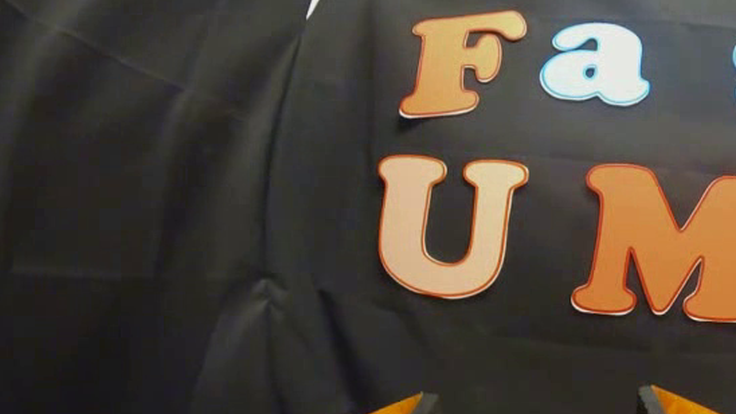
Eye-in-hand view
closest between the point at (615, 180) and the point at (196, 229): point at (615, 180)
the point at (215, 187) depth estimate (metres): 0.818
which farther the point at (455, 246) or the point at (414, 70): point at (414, 70)
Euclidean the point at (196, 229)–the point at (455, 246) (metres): 0.493
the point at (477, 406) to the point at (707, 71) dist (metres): 0.876
